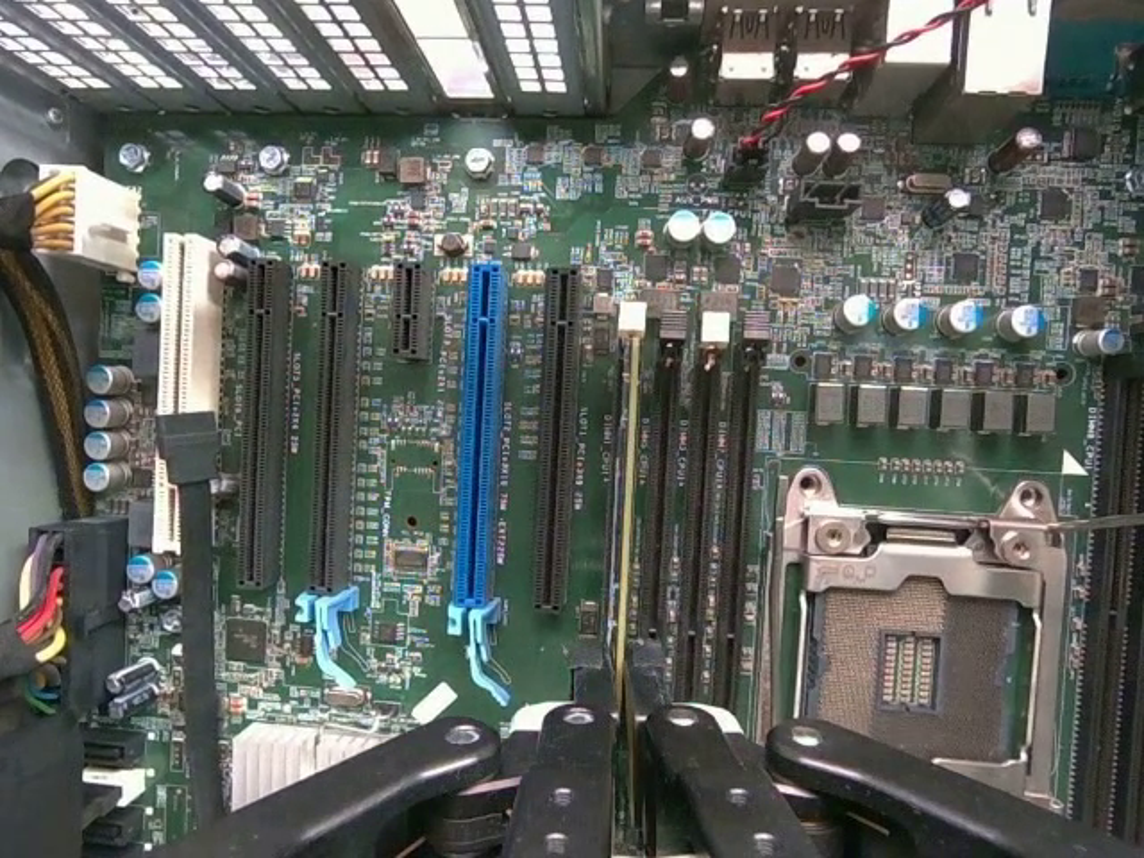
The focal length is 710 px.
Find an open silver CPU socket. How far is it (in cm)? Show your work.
Position in the image: (919, 646)
Opposite edges: (771, 625), (1060, 644)
Size in pixels = sqrt((1060 - 771)^2 + (644 - 625)^2) = 290 px
Real size ≈ 7.4 cm
Depth = focal length * real size / size in pixels = 710 * 7.4 / 290 = 18.1 cm
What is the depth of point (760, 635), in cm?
18.7
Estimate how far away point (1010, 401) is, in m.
0.177
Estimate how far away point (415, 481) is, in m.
0.196
